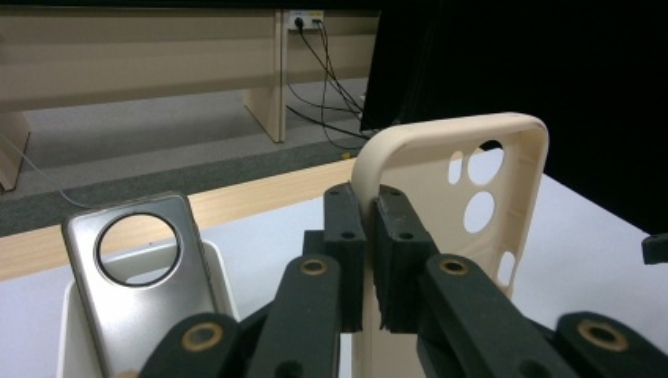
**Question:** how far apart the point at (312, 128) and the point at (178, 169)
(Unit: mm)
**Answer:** 807 millimeters

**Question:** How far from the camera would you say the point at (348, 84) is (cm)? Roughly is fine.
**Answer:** 204 centimeters

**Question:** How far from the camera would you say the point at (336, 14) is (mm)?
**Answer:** 1623 millimeters

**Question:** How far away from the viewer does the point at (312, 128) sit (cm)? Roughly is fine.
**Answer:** 209 centimeters

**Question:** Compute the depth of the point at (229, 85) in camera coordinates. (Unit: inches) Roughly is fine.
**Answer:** 64 inches

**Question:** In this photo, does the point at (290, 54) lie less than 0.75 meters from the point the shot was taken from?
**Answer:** No

